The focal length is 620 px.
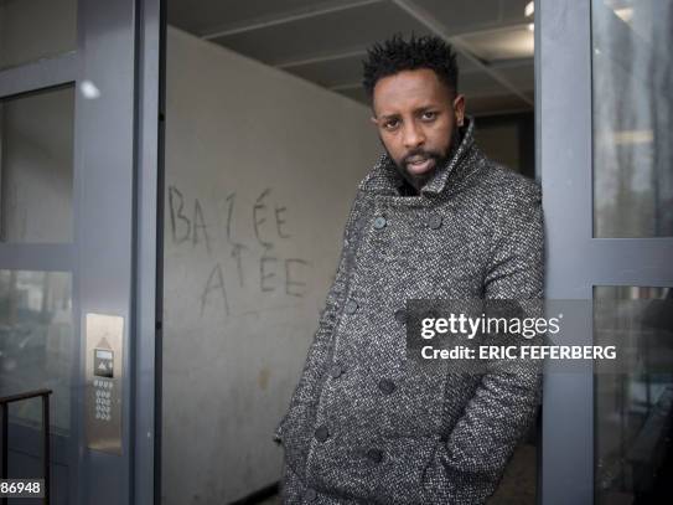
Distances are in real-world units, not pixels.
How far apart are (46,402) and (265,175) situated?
2477 mm

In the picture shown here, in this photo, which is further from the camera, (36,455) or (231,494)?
(231,494)

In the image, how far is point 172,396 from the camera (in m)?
3.58

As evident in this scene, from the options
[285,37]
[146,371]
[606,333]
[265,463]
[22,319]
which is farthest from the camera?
[265,463]

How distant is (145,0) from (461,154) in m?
1.25

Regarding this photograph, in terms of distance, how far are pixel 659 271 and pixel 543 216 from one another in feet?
0.88

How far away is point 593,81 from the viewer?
1.39 metres

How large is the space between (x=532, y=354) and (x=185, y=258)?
265cm

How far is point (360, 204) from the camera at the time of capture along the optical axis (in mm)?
1771

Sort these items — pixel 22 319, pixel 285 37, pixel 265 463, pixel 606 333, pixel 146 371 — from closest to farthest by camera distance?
pixel 606 333 < pixel 146 371 < pixel 22 319 < pixel 285 37 < pixel 265 463

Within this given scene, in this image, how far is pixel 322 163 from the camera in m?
4.91

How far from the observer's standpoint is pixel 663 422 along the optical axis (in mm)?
1308

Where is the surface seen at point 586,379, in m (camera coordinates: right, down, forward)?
(0.56, 0.28, 1.37)

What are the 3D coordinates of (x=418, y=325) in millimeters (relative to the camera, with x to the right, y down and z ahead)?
(195, 174, 1475)

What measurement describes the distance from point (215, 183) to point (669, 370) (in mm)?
3004

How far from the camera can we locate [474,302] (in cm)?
142

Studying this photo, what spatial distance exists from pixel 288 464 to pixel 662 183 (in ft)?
3.92

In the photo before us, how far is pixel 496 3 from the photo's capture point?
310 centimetres

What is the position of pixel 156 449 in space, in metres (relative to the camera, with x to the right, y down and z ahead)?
(-0.59, 0.64, 2.02)

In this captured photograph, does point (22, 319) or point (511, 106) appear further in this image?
point (511, 106)

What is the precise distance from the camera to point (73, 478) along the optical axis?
7.08 feet

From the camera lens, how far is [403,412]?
1447 mm

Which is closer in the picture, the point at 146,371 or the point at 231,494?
the point at 146,371
